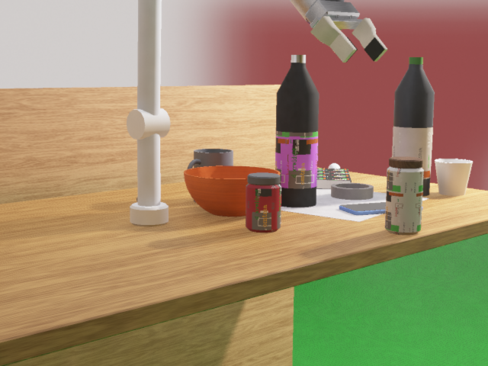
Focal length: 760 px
The camera sees the spot at 412,162 at a depth of 1.3 meters.
The range from the camera to the jar at 404,195 is 1.3 meters.
Of the spot at 326,184 and the spot at 149,14, the more distant from the viewpoint is the spot at 326,184.
Weighing the spot at 415,223 against the bottle at 414,118 for camera distance, the nearer is the spot at 415,223.
The scene depth at the spot at 239,174 is 1.6 meters.
Seen from the camera, the spot at 230,157 lies at a depth of 1.6 meters.
From the look of it, the spot at 425,210 is 1.6 meters from the camera.
